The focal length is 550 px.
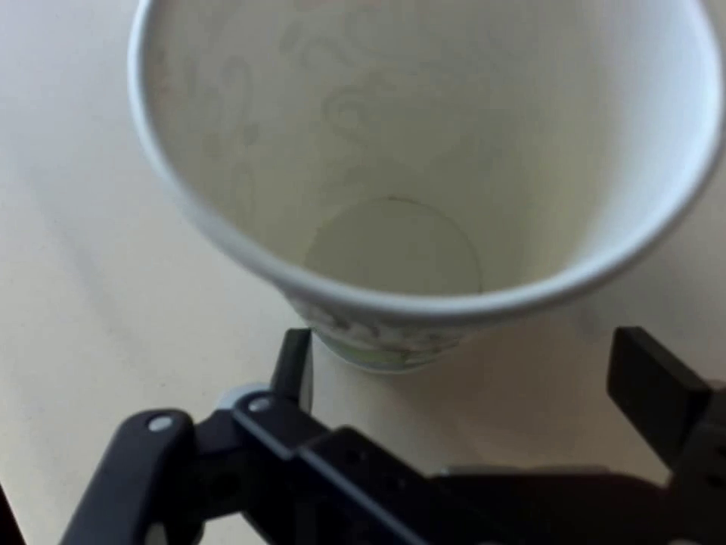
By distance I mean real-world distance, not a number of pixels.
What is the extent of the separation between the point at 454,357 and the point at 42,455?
138mm

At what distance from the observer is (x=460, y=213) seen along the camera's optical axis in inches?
7.40

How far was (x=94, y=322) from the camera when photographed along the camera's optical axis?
19.3 centimetres

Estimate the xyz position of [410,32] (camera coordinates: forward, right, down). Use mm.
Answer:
(135, 11, -58)

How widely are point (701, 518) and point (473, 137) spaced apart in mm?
111

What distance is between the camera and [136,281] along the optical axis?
197 millimetres

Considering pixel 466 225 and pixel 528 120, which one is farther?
pixel 466 225

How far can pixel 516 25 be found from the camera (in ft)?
0.418

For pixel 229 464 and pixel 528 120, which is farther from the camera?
pixel 528 120

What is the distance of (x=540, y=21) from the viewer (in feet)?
0.407

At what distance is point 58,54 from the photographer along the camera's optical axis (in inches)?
8.93

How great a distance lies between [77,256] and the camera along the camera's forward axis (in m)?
0.200

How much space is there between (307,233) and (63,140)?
107mm

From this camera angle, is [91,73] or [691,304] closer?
[691,304]

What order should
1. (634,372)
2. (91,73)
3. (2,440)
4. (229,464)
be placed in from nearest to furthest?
(229,464)
(634,372)
(2,440)
(91,73)

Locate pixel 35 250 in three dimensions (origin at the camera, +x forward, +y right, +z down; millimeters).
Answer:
(201, -119, -8)

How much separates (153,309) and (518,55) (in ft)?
0.464

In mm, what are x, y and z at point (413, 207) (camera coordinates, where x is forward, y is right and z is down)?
(197, 18, -23)

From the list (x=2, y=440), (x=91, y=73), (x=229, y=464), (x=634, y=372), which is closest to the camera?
(x=229, y=464)

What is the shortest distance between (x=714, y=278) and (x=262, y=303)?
157 millimetres

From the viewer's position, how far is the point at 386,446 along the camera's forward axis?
0.178 metres

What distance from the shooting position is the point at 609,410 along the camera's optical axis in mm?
180

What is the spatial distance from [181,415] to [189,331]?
0.288 ft
